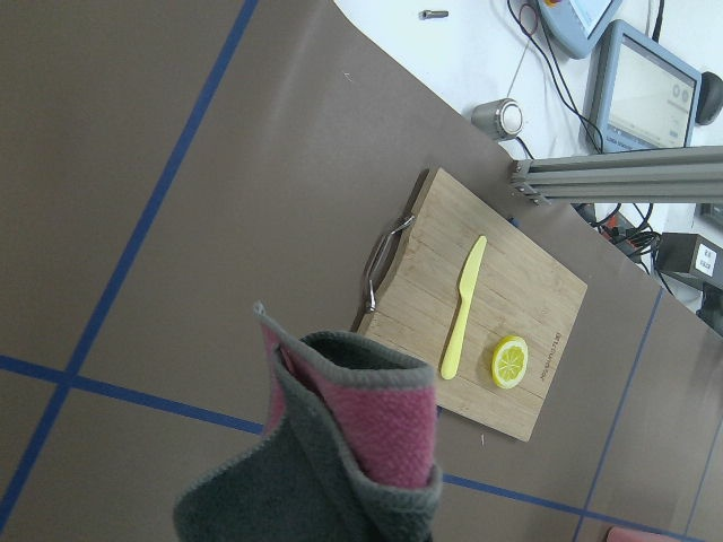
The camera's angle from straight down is 34°.
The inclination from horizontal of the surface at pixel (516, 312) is 1°.
